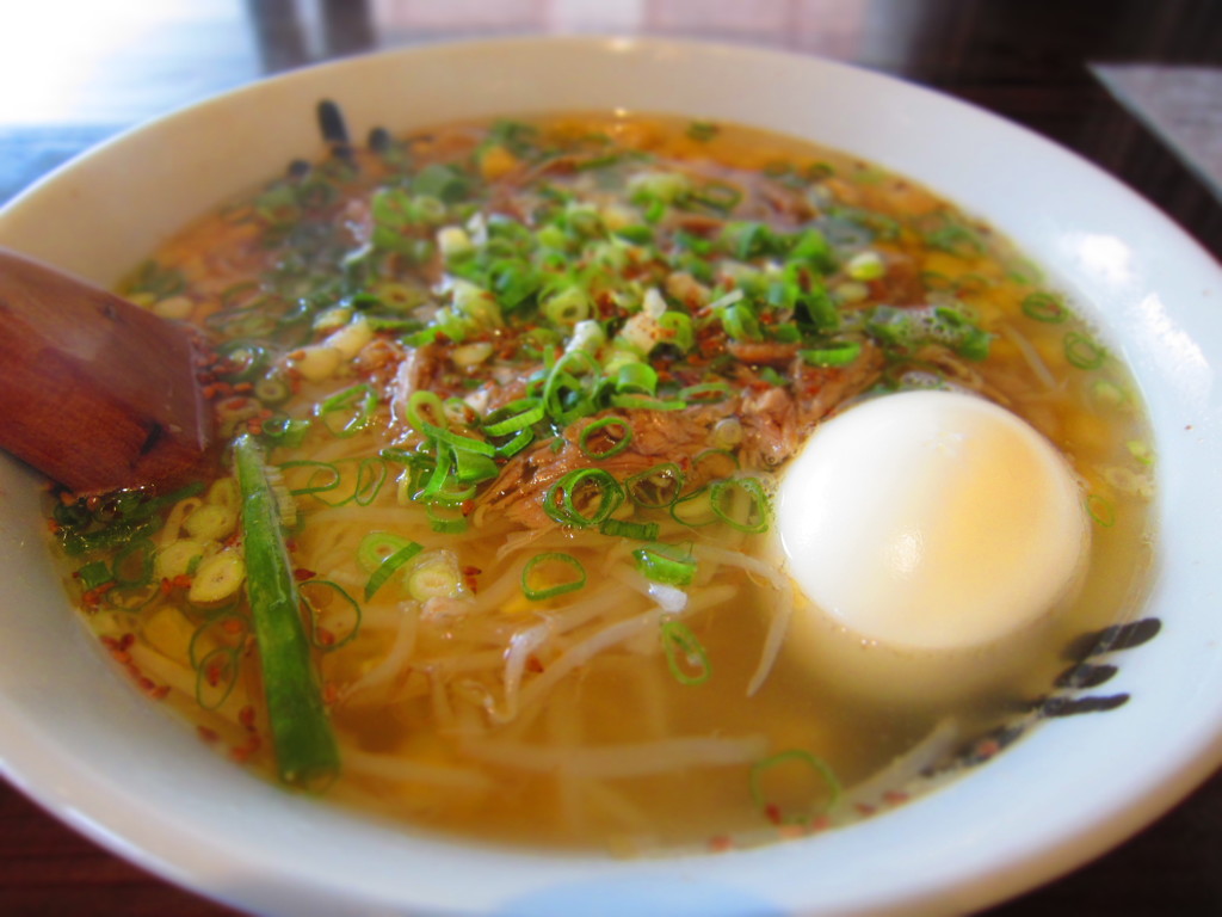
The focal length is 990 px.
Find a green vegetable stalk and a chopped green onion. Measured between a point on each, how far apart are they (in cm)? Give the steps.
Green vegetable stalk: at (283, 633), depth ≈ 13.5 cm
Chopped green onion: at (808, 764), depth ≈ 13.3 cm
Offset in the image plane ≈ 7.3 cm
Depth offset = 13.5 − 13.3 = 0.2 cm
Distance = √(offset in the image plane² + depth offset²) = √(7.3² + 0.2²) = 7.3 cm
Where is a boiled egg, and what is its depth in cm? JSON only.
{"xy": [930, 522], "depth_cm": 14.0}
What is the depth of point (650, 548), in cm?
15.8
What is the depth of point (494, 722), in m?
0.137
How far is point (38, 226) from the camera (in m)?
0.171
